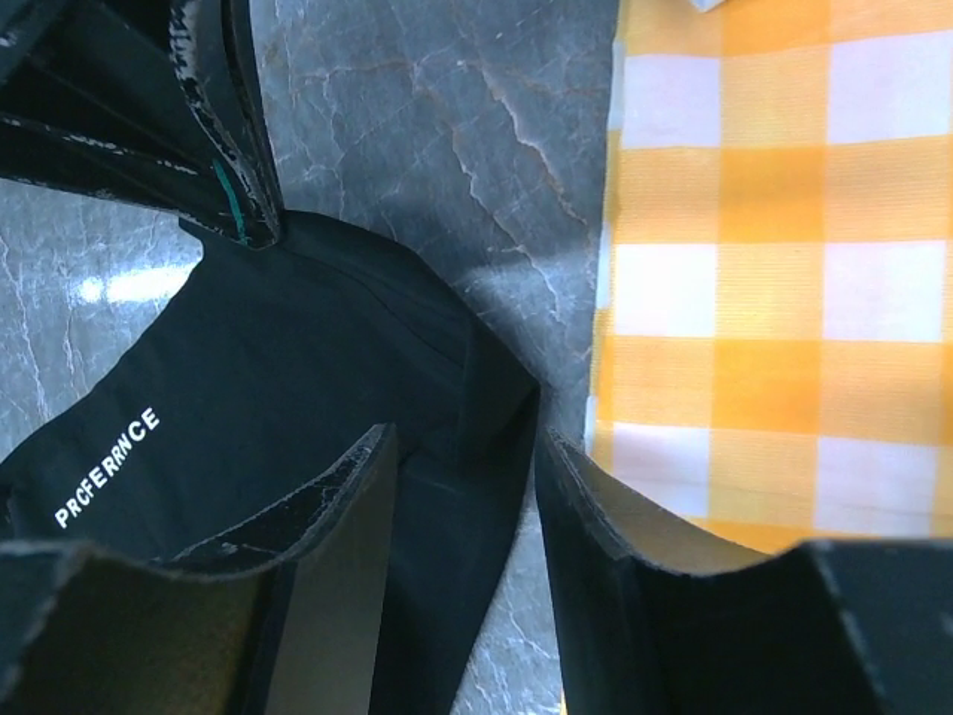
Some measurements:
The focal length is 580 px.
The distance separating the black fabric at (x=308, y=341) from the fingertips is 0.087 m.
